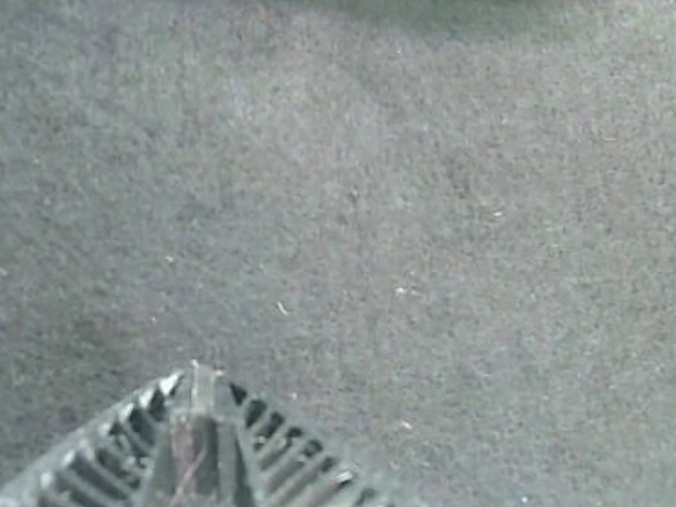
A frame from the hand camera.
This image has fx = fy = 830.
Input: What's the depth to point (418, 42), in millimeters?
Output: around 185 millimeters
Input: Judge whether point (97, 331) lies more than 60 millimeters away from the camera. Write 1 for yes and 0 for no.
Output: 1
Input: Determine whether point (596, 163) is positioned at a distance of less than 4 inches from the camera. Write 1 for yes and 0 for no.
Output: 0
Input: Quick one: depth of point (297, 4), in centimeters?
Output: around 17.7 centimeters
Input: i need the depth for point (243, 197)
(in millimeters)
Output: around 164 millimeters
